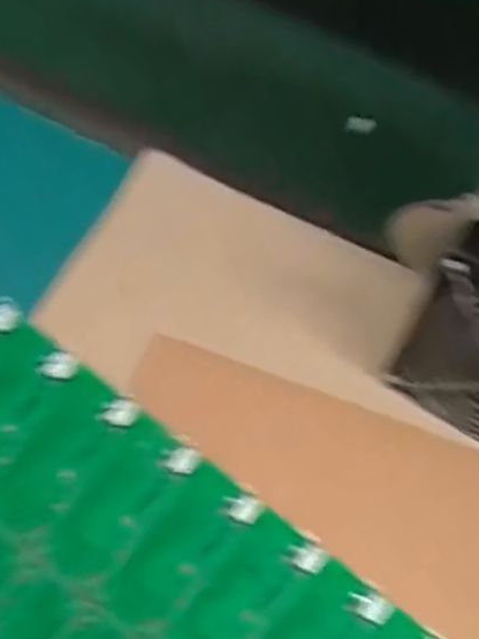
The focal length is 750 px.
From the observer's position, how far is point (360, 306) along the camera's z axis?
52.7 cm

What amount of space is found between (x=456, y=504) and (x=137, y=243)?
25.7 centimetres

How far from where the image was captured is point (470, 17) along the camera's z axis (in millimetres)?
737

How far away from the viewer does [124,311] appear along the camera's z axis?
50.4cm

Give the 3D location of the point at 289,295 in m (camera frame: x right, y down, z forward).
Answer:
(0.033, -0.012, 0.536)

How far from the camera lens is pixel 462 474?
17.17 inches

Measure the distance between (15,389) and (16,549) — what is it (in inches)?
2.35

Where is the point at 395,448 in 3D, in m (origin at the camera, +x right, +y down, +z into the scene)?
(0.093, 0.079, 0.449)

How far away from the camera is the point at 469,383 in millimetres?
415

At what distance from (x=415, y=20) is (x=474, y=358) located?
1.510 ft

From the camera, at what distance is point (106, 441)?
0.27m

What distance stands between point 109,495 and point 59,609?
1.86 inches

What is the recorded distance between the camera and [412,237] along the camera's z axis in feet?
1.31

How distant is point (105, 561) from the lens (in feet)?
0.85

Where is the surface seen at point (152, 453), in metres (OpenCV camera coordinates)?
(-0.031, 0.048, 0.265)

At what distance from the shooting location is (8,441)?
27.0 cm

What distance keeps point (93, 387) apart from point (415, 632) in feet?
0.47
